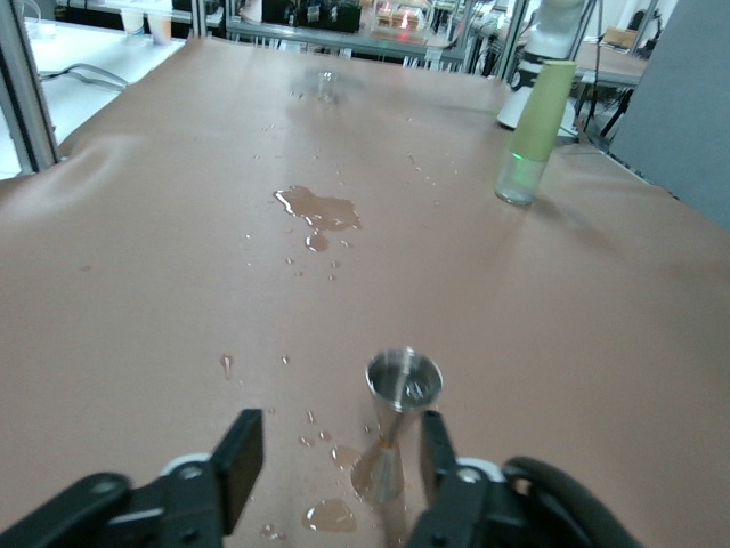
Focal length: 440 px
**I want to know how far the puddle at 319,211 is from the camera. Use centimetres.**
67.5 centimetres, roughly.

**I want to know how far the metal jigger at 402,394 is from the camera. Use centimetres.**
25.4 centimetres, roughly.

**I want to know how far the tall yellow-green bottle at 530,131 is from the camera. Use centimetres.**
74.1 centimetres, roughly.

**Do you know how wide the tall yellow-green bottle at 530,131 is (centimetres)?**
It measures about 6.9 centimetres.

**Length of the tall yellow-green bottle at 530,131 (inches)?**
Looks like 9.4 inches.

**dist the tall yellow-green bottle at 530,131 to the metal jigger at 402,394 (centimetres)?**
They're about 63.3 centimetres apart.

